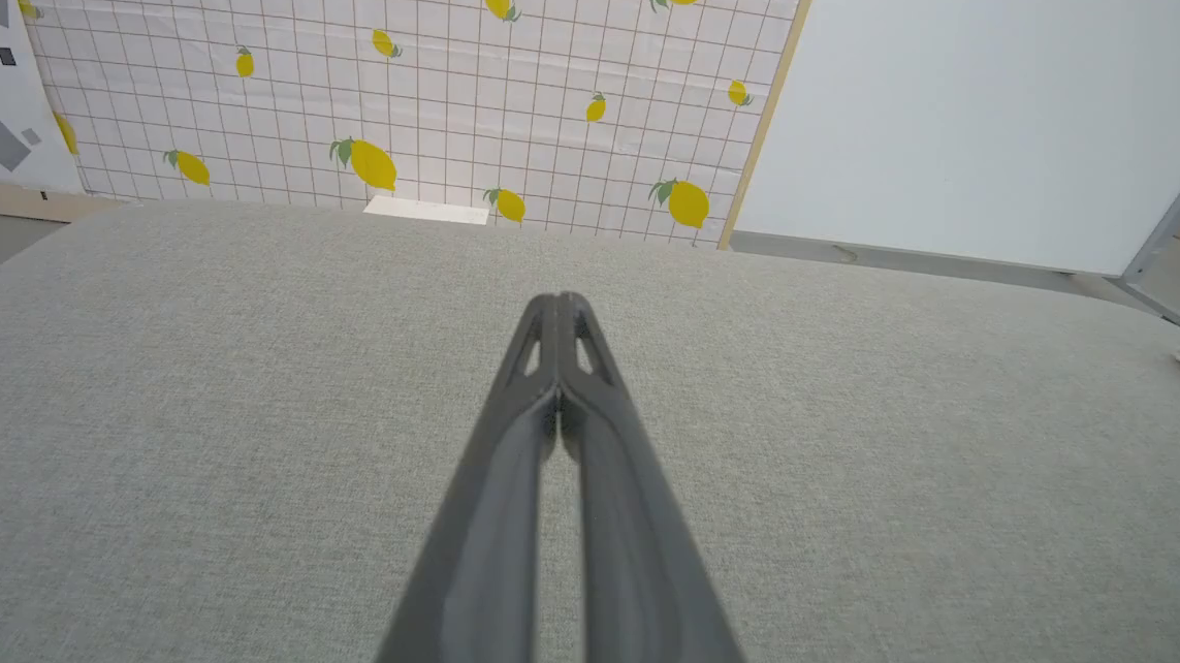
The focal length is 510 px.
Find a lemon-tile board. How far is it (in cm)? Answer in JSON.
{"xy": [510, 66], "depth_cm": 83.5}
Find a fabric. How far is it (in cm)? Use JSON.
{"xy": [180, 404], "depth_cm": 24.6}
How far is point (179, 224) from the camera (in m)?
0.403
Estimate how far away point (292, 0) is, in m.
0.786
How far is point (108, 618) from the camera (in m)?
0.168
